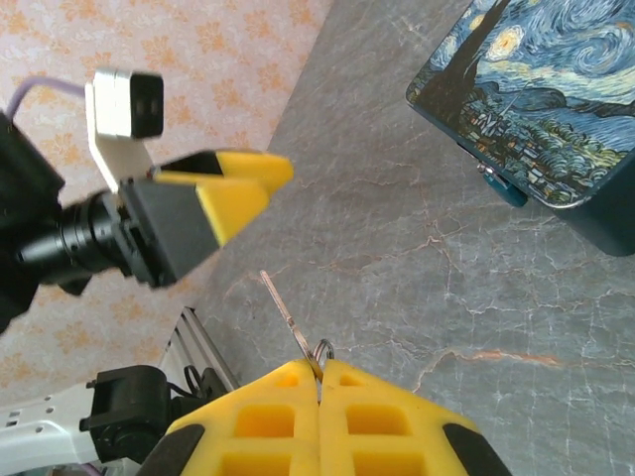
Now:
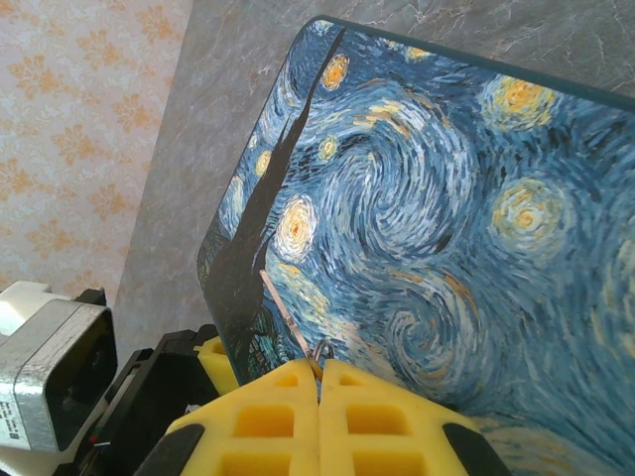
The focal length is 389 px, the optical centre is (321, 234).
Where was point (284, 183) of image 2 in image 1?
[495, 25]
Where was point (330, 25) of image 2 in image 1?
out of view
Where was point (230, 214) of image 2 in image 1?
[441, 60]
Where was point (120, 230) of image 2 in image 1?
hidden
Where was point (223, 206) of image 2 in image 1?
[433, 59]
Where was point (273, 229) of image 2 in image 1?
[486, 49]
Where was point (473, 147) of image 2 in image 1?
out of view
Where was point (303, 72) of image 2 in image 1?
out of view
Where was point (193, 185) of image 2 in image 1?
[334, 119]
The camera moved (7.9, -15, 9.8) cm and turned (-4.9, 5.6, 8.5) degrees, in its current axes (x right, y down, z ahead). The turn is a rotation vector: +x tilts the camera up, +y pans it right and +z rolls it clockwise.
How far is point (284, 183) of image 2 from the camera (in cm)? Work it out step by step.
Same point in image 1: (495, 25)
Lens distortion: small
With the camera's turn undone = (495, 25) rotated by (4.9, -5.6, -8.5) degrees = (424, -33)
Shift in y = -33 - 183 = -216 px
Pixels from centre = -33 - 234 = -267 px
Depth = (focal length × move down - pixels from centre × move ahead) / shift = (389 × (-15) - (-267) × 9.8) / (-216) = (-5835 - (-2616.6)) / (-216) = -3218.4 / (-216) = 14.9 cm
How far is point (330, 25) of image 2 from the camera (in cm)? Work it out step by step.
Same point in image 1: out of view, so can't triangulate
Depth by eye ≈ 13.8 cm
